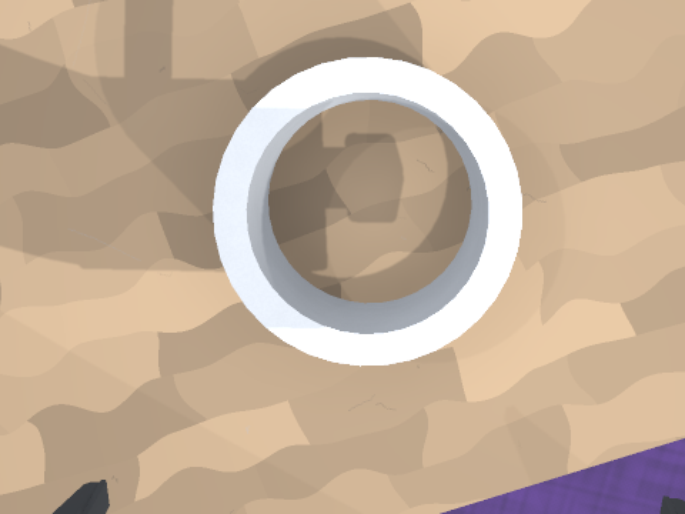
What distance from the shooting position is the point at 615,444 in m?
0.304

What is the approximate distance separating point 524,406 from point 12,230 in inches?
8.10

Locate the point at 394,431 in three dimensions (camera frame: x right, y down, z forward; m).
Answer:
(0.020, 0.068, 0.307)

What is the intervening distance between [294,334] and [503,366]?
9.2 cm

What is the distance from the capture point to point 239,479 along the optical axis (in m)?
0.313

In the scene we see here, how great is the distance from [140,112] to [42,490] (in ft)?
0.504

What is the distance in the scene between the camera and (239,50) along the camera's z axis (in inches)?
11.35

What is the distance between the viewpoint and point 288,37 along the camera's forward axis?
28.7cm

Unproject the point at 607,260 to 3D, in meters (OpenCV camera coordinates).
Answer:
(0.100, 0.001, 0.293)

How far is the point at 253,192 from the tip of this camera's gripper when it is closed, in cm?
15.5

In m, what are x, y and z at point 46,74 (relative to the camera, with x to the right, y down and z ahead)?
(-0.108, -0.066, 0.293)

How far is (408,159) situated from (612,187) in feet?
0.252

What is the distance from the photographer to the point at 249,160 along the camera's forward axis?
9.68 inches

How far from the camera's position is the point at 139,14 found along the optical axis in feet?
0.945

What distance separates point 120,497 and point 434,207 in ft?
0.551

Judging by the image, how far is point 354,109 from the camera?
0.949 feet

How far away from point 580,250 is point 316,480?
0.446ft

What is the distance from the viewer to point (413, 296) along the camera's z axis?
0.294 m

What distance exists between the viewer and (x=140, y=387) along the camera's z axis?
1.014 ft
